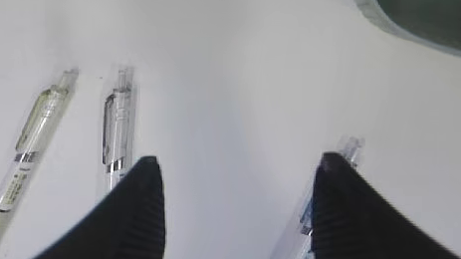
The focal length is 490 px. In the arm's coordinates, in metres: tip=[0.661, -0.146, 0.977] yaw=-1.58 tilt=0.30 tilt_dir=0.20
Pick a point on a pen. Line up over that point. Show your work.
Pen: at (116, 114)
Where the gripper would land: (248, 65)
Gap right in the picture ≈ -0.081 m
Gap up in the picture ≈ -0.029 m
Picture right, in the arm's axes = (cos(yaw), sin(yaw)) = (cos(-1.58), sin(-1.58)) = (-0.009, -1.000)
Picture up, in the arm's axes = (-sin(yaw), cos(yaw)) = (1.000, -0.009)
Move = gap right · picture right + gap up · picture up = -0.081 · (-0.009, -1.000) + (-0.029) · (1.000, -0.009) = (-0.028, 0.081) m
Target = tip + move = (0.661, -0.146) + (-0.028, 0.081) = (0.633, -0.065) m
Length of the move = √((-0.028)² + 0.081²) = 0.086 m
Lined up before the move (within 0.02 m)? 0.086 ≥ 0.02, so no
